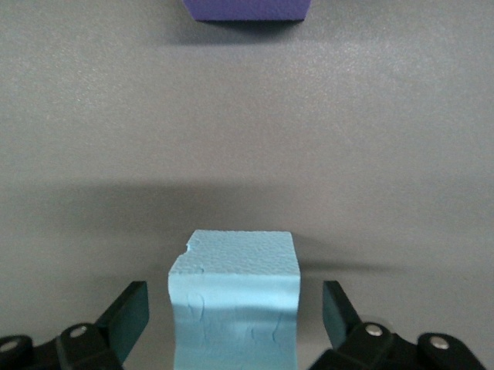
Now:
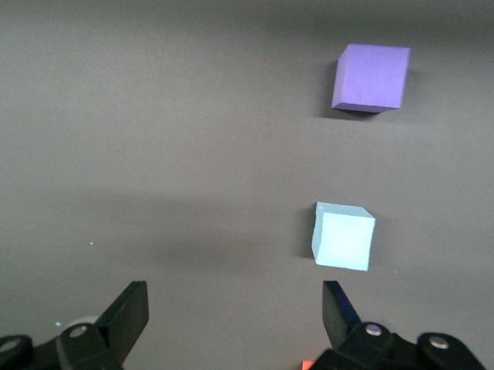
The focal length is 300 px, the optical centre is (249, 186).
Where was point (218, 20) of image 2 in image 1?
out of view
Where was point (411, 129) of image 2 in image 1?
[374, 49]
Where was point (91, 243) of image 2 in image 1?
out of view
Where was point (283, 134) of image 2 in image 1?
[104, 91]
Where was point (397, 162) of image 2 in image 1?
[352, 126]
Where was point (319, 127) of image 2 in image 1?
[176, 67]
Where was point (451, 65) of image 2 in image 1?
out of view
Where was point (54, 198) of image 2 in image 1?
out of view
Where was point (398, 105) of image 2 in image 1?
out of view
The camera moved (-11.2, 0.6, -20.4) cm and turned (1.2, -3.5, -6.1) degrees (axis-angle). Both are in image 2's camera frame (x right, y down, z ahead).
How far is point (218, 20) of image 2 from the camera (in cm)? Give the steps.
Same point in image 1: out of view, so can't triangulate
Depth by eye ≈ 37.4 cm
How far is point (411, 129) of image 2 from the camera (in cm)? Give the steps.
Same point in image 1: (374, 49)
Lens distortion: small
Corrected for the turn = (374, 49) rotated by (-1.2, 3.5, 6.1) degrees = (409, 68)
Parallax in y = 68 - 129 = -61 px
Pixels from centre = 68 - 186 = -118 px
Depth = (focal length * move down - pixels from centre * move ahead) / parallax = (300 * 0.6 - (-118) * (-20.4)) / (-61) = (180 - 2407.2) / (-61) = -2227.2 / (-61) = 36.5 cm
